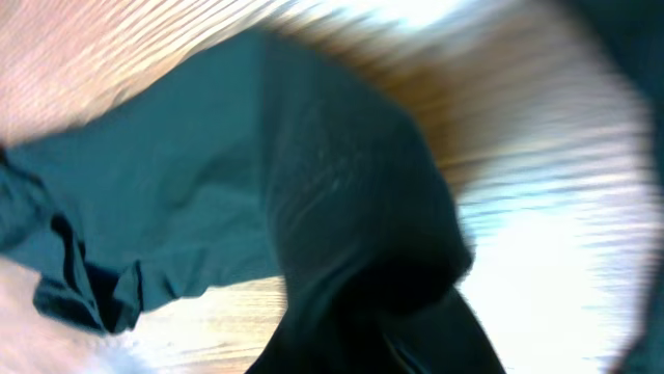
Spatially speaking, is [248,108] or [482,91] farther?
[248,108]

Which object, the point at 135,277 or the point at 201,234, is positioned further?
the point at 135,277

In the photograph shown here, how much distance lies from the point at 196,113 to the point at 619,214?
266mm

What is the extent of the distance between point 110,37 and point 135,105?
4.8 cm

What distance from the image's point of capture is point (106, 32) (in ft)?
0.773

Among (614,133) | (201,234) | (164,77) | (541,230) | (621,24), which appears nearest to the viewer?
(621,24)

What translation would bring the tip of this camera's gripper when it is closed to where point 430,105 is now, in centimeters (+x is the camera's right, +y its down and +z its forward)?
(5.6, -7.9, 9.2)

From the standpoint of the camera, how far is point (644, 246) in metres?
0.184

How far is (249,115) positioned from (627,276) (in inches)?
9.89

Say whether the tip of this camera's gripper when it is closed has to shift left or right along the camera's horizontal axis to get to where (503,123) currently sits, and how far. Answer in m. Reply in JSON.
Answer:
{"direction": "right", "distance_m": 0.093}

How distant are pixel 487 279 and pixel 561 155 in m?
0.098

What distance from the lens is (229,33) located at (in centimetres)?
20.6

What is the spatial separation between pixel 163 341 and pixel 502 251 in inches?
17.50

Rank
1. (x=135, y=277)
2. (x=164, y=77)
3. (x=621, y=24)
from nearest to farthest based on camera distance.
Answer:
(x=621, y=24)
(x=164, y=77)
(x=135, y=277)

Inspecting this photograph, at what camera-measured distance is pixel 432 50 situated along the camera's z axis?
17.3 centimetres

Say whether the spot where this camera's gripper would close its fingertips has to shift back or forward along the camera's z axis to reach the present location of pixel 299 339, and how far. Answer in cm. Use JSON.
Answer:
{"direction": "back", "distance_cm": 3.0}

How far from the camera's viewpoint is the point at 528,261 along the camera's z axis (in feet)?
0.698

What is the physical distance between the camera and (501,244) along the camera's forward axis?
213mm

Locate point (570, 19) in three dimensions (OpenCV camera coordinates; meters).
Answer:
(0.107, -0.074, 0.148)

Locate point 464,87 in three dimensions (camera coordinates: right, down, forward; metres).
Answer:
(0.071, -0.051, 0.176)

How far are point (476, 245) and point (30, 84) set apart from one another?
15.12 inches

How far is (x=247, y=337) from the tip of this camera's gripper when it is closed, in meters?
0.323

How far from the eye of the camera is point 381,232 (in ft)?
0.490

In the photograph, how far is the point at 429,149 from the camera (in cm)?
19.6

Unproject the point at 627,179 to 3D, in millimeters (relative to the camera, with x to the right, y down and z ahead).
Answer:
(153, -3, 171)

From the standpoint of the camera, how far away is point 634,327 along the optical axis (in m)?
0.211
